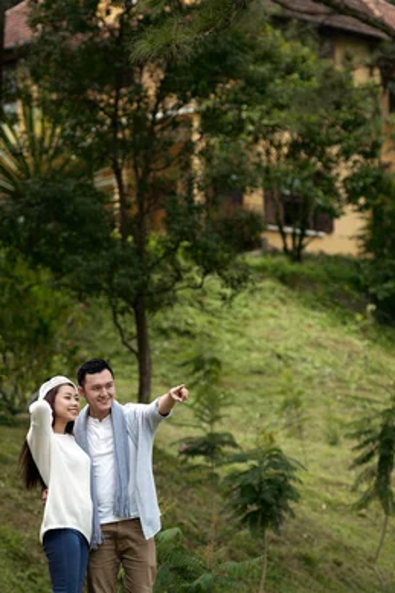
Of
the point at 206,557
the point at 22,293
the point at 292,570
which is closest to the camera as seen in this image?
the point at 206,557

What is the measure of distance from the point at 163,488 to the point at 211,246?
3.00m

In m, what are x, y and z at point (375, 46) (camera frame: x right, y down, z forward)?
(4.31, -6.04, 37.02)

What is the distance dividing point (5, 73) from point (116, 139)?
334 cm

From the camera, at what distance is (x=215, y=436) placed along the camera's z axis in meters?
16.4

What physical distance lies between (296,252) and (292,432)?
9.88 meters

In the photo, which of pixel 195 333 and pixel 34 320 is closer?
pixel 34 320

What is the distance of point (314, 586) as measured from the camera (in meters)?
17.2

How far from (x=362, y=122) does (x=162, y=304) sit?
1302 centimetres

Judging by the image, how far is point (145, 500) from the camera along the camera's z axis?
27.0ft

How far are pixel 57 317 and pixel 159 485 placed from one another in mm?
3357

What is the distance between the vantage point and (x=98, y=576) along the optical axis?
818 centimetres

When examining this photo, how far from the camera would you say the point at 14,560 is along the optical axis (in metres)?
15.2

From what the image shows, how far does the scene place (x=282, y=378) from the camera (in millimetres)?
26911

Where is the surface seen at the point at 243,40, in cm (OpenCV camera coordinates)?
(56, -313, 1876)

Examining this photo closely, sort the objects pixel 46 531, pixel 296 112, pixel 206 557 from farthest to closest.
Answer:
pixel 296 112
pixel 206 557
pixel 46 531

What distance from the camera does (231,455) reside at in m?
16.6

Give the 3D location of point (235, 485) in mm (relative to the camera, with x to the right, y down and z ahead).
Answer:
(373, 1850, 14975)

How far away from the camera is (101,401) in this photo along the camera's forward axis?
8273 mm

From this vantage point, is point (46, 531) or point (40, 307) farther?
point (40, 307)

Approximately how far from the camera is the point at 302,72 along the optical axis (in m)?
27.4

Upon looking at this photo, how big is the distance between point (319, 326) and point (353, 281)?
10.4 feet

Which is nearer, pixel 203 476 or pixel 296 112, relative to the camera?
pixel 203 476
